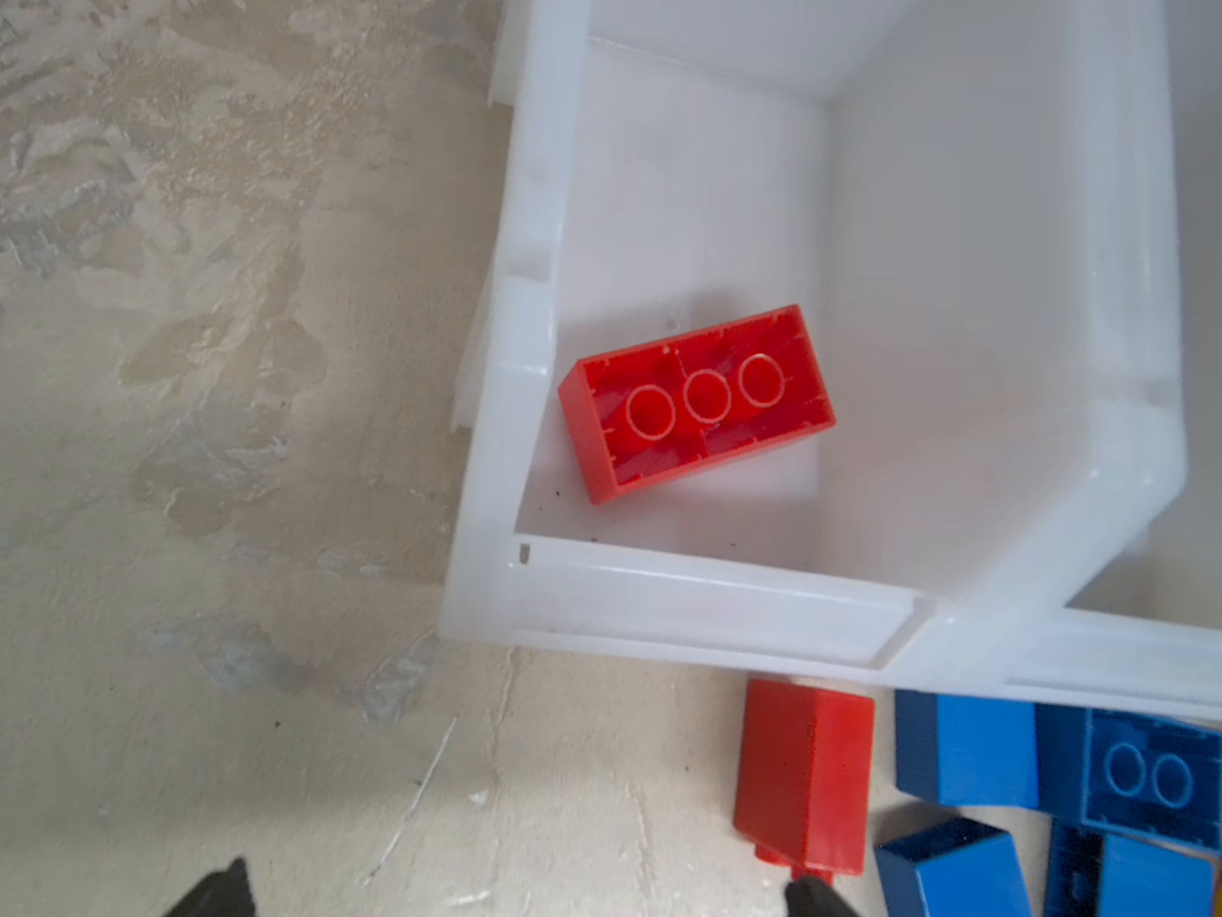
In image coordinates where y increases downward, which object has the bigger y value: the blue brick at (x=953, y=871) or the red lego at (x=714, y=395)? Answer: The blue brick.
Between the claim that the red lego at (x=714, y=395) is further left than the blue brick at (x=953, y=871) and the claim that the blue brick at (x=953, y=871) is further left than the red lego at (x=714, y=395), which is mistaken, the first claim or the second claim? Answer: The second claim.
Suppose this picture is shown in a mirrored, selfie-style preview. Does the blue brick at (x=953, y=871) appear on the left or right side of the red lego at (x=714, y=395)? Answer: Left.
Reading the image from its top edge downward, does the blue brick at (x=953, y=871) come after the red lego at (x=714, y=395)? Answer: Yes.
